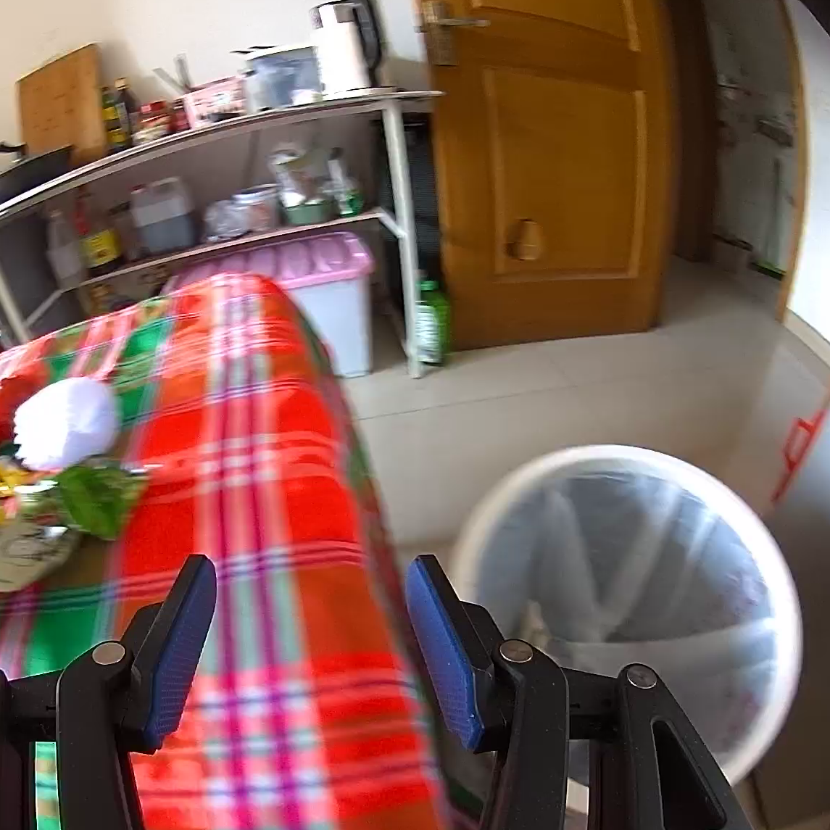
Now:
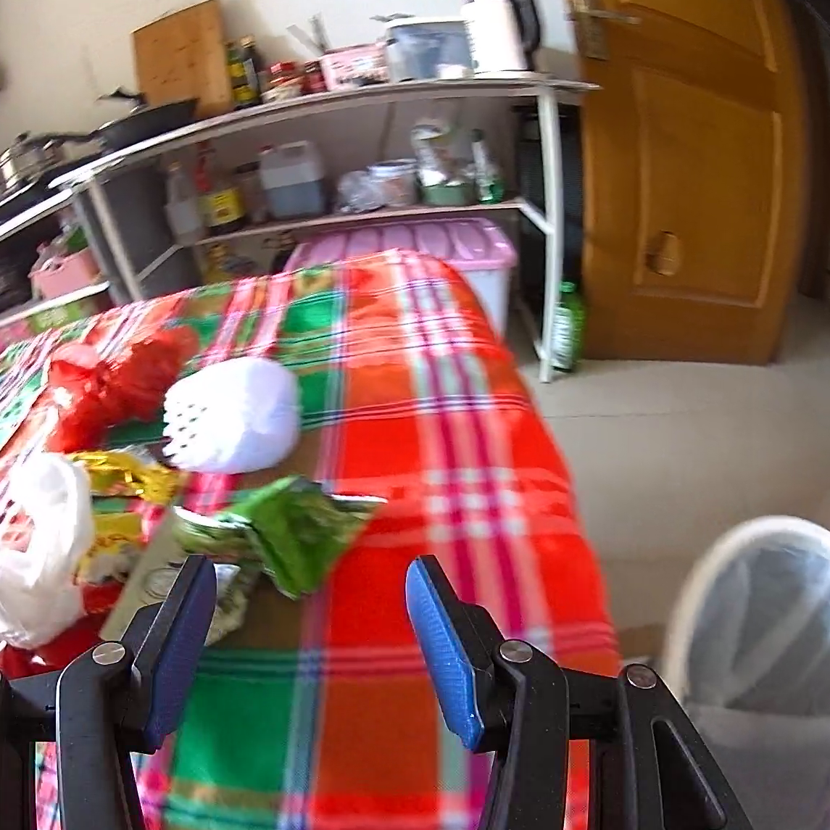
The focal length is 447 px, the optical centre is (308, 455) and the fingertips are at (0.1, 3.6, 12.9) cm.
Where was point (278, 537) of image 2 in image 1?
[75, 495]
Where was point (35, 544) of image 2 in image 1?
out of view
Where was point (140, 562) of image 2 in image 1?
[1, 536]
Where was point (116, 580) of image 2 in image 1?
out of view
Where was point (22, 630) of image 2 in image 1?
out of view
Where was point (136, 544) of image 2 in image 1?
[0, 525]
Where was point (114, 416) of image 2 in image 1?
out of view
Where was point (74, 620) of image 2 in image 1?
out of view
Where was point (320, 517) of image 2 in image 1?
[112, 483]
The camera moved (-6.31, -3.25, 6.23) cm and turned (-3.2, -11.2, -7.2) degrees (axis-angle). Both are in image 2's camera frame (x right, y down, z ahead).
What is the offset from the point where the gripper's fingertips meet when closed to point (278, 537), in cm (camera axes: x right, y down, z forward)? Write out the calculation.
Same point in image 1: (75, 495)
Lens distortion: too large to triangulate
Depth ≈ 15.3 cm
Right of the camera = (x - centre x) · depth / focal length = (278 - 308) · 15.3 / 447 = -1.0 cm
Down from the camera = (y - centre y) · depth / focal length = (537 - 455) · 15.3 / 447 = 2.8 cm
Offset = (right, down, depth) - fingertips = (-1.0, 2.8, 15.3) - (0.1, 3.6, 12.9) = (-1.1, -0.8, 2.4) cm
Would closing now pinch that exact spot? no
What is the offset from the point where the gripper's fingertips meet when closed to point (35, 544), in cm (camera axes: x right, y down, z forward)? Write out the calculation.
Same point in image 1: out of view, so can't triangulate
Depth ≈ 15.7 cm
Right of the camera ≈ -11.3 cm
Down from the camera ≈ 3.7 cm
Offset = (right, down, depth) - fingertips = (-11.3, 3.7, 15.7) - (0.1, 3.6, 12.9) = (-11.4, 0.1, 2.8) cm
Would closing now pinch that exact spot? no
